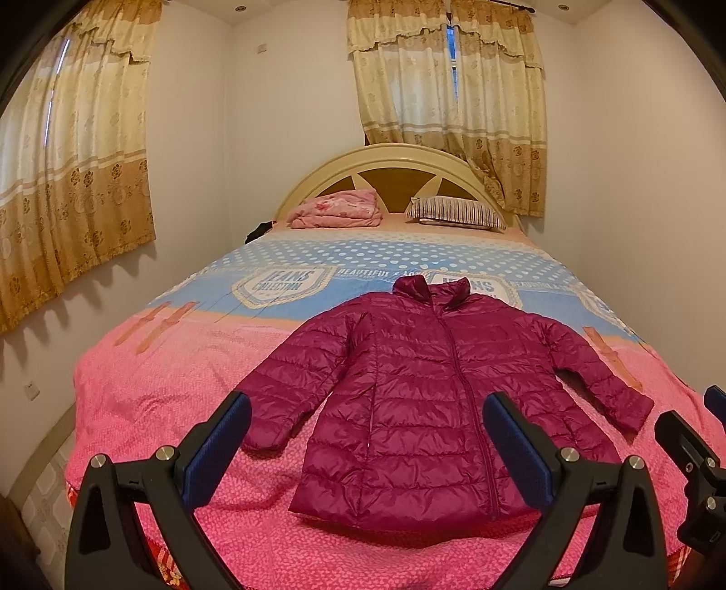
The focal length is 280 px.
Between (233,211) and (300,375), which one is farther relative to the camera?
(233,211)

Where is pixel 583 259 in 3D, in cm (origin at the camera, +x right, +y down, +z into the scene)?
(182.3, -44.2, 178.6)

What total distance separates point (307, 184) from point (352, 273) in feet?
4.713

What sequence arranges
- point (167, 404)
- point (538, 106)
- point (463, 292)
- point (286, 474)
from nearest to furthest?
1. point (286, 474)
2. point (167, 404)
3. point (463, 292)
4. point (538, 106)

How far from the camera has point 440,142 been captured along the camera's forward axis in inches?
65.60

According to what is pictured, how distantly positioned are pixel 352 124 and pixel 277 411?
2.071 m

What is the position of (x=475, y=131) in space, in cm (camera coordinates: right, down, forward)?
(79.4, -130.0, 159.0)

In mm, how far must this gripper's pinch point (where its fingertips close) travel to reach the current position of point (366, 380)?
295

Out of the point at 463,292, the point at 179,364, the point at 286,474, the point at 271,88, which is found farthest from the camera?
the point at 271,88

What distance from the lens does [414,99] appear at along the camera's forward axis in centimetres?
156.0

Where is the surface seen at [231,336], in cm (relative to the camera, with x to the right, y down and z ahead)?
(-30.1, 5.5, 57.8)

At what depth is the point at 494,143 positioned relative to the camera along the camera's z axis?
5.188ft

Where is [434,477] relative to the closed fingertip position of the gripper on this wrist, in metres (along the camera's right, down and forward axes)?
(0.082, 0.159, 0.151)

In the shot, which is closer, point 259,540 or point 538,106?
point 259,540

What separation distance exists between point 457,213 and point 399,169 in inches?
21.93

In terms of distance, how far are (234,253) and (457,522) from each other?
1355 mm

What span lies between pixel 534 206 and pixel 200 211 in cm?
254.5

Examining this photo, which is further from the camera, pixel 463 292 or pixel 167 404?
pixel 463 292

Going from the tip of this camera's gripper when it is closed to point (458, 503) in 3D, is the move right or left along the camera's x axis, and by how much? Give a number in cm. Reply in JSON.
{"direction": "right", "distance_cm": 10.4}

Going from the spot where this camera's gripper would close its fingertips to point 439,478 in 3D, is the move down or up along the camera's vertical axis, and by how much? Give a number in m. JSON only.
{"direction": "down", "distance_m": 0.160}

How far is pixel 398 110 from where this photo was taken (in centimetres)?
163.5

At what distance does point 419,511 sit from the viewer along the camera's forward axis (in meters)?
0.245

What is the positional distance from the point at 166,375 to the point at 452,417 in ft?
1.734

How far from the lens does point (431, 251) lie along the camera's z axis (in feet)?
3.720

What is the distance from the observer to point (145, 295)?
1.390 meters

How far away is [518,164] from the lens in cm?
158.0

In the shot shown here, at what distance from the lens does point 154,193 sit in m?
1.305
